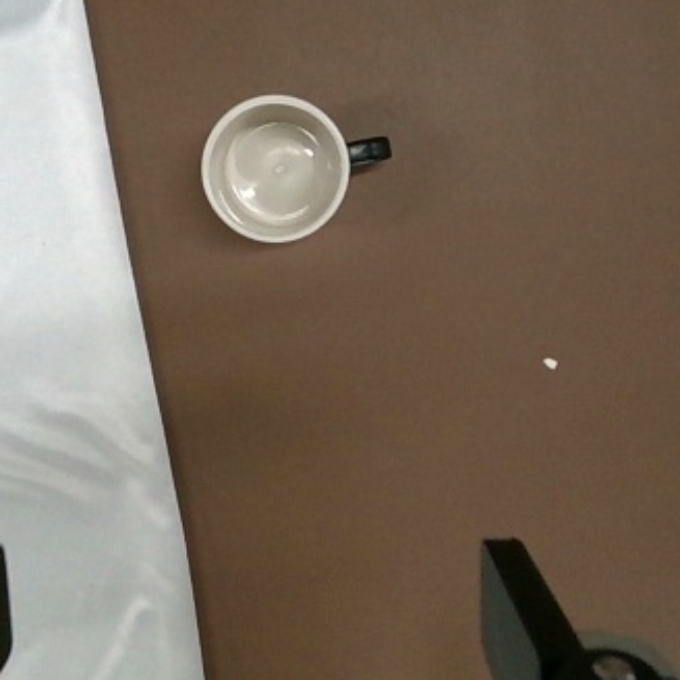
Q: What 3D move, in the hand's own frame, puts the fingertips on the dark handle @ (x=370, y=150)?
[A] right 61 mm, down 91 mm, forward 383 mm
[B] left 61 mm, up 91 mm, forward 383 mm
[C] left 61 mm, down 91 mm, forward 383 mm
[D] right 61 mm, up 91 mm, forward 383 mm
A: D
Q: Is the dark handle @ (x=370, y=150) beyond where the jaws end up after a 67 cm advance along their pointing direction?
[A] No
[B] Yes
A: A
